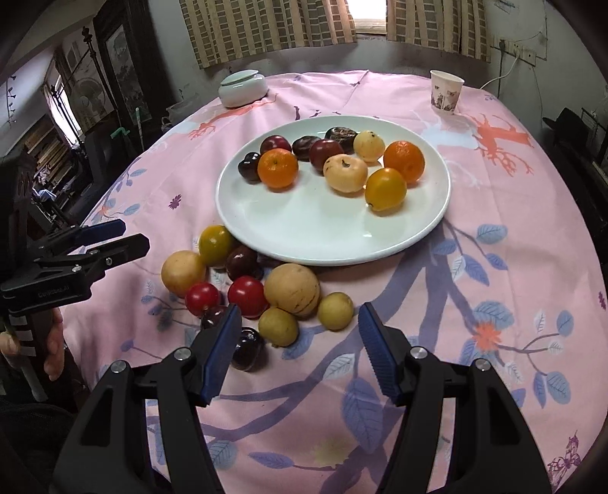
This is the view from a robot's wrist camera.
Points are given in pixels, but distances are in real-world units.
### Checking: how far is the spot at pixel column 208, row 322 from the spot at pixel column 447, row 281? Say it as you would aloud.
nineteen centimetres

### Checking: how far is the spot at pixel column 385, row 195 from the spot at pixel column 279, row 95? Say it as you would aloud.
forty-six centimetres

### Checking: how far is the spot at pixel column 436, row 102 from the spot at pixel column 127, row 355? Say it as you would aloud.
sixty-one centimetres

